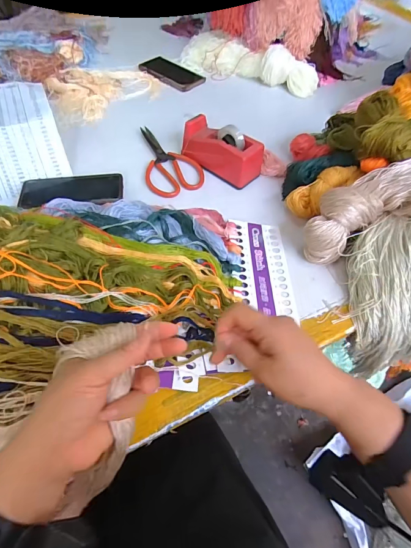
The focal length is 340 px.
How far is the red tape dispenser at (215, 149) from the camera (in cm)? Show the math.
Endpoints: (183, 133), (261, 170)
Real span ≈ 15.4 cm
Span in the image = sqrt((261 - 183)^2 + (170 - 133)^2) = 86 px
Depth = focal length * real span / span in the image = 340 * 15.4 / 86 = 60.9 cm
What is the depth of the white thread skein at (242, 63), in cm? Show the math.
Endpoints: (183, 48), (319, 79)
Real span ≈ 33.6 cm
Span in the image = sqrt((319 - 183)^2 + (79 - 48)^2) = 139 px
Depth = focal length * real span / span in the image = 340 * 33.6 / 139 = 82.2 cm
